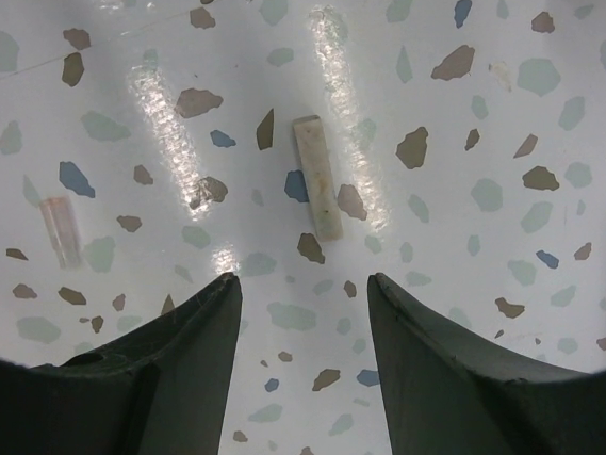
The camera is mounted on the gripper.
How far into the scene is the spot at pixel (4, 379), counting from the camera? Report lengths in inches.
roughly 1.5in
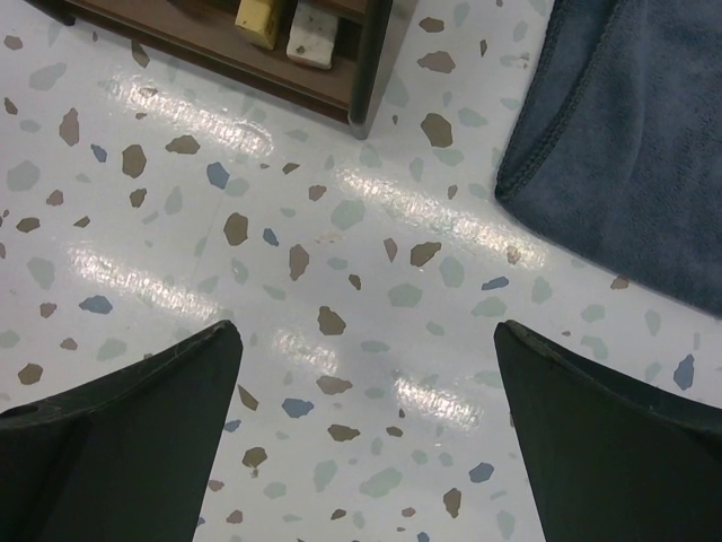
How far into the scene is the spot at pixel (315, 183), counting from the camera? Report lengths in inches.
roughly 10.2in
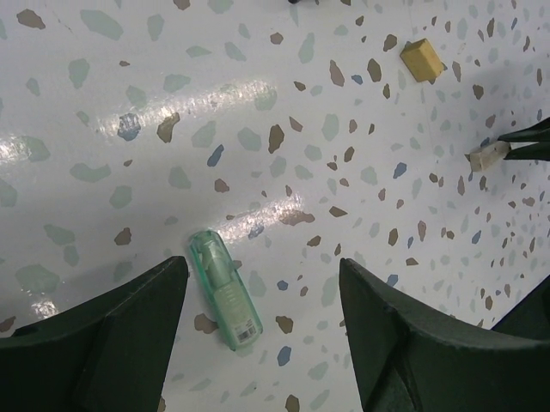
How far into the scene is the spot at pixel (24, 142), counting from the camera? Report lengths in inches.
roughly 6.6in
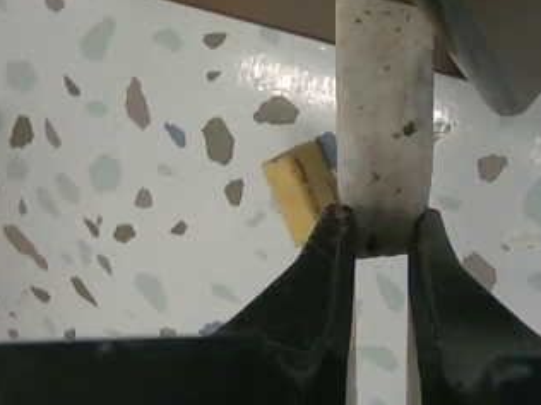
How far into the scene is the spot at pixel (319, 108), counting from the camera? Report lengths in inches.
roughly 9.4in
